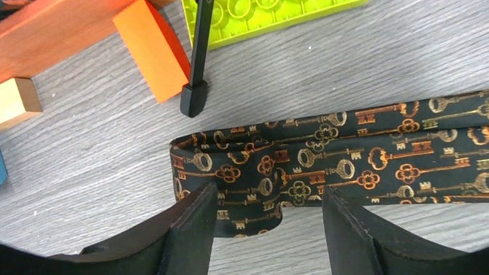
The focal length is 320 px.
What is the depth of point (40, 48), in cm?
19.0
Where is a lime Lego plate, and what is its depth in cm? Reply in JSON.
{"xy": [261, 6], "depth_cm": 16.3}
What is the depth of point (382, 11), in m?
0.160
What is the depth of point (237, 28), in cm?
17.4
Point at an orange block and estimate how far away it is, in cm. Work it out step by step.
Location: (149, 37)
Edges: (131, 5), (180, 92)
Span in pixels = sqrt((180 - 131)**2 + (92 - 5)**2) = 100 px
True span ~ 5.4 cm
Distance = focal length * true span / span in pixels = 320 * 5.4 / 100 = 17.3 cm
